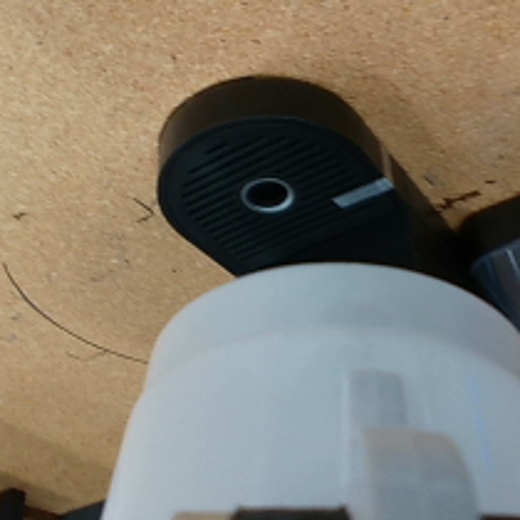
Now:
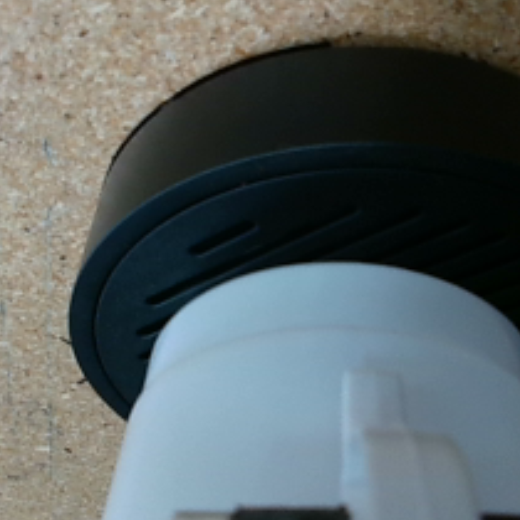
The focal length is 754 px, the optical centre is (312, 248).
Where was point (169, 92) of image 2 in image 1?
[192, 94]
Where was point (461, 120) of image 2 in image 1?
[296, 107]
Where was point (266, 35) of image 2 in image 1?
[228, 75]
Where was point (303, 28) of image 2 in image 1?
[241, 72]
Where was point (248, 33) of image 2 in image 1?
[222, 74]
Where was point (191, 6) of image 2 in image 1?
[201, 65]
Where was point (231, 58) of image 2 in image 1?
[215, 82]
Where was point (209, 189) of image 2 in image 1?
[212, 131]
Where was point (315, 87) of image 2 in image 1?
[247, 95]
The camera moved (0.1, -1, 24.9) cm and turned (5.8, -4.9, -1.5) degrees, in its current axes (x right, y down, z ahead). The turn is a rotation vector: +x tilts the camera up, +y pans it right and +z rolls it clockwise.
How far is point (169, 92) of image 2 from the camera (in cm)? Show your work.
Same point in image 1: (192, 94)
Lens distortion: small
With the camera's turn undone = (192, 94) rotated by (-5.8, 4.9, 1.5) degrees = (262, 171)
Parallax in x = 262 - 169 = 93 px
Pixels from centre = 262 - 312 = -50 px
Depth = (focal length * move right - pixels from centre * move ahead) / parallax = (754 * 0.1 - (-50) * 24.9) / 93 = (75.4 - (-1245)) / 93 = 1320.4 / 93 = 14.2 cm
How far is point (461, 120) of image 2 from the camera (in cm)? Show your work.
Same point in image 1: (296, 107)
Lens distortion: small
With the camera's turn undone = (296, 107) rotated by (-5.8, 4.9, 1.5) degrees = (363, 185)
Parallax in x = 363 - 461 = -98 px
Pixels from centre = 363 - 312 = 51 px
Depth = (focal length * move right - pixels from centre * move ahead) / parallax = (754 * 0.1 - 51 * 24.9) / (-98) = (75.4 - 1269.9) / (-98) = -1194.5 / (-98) = 12.2 cm
